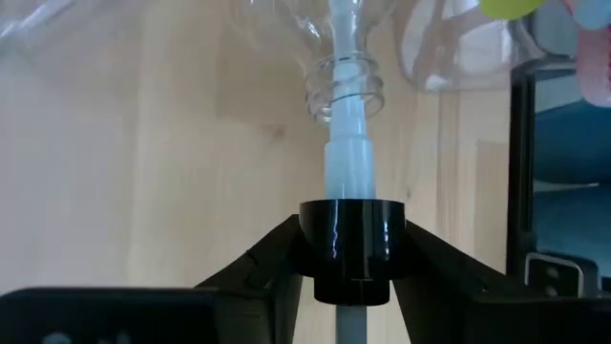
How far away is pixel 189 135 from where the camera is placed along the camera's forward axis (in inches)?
8.00

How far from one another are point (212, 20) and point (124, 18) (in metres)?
0.053

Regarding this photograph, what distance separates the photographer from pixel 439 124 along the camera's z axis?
280mm

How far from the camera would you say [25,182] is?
17.2 cm

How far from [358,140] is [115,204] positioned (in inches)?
6.49

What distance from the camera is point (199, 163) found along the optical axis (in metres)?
0.206

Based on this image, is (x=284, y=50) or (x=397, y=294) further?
(x=284, y=50)

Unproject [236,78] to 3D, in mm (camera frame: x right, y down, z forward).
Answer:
(-50, -67, 215)

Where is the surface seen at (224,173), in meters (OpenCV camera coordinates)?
(-0.057, -0.001, 0.212)

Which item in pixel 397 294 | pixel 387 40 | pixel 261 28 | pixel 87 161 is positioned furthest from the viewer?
pixel 387 40

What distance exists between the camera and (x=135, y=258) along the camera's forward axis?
7.57 inches

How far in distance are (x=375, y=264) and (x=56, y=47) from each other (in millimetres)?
214

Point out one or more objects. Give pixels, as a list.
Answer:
- clear bottle (315, 38)

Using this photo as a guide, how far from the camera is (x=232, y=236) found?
214 mm

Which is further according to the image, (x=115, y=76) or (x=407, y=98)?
(x=407, y=98)

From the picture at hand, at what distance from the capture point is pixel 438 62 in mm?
280

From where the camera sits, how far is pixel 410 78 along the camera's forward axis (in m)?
0.269

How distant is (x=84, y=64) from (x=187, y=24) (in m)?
0.067
